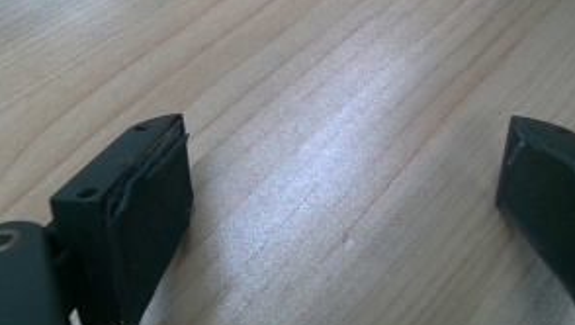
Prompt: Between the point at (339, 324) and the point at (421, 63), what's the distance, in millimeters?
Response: 74 mm

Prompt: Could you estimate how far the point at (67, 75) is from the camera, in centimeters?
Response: 12.4 cm

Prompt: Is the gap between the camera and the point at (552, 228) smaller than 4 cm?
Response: No

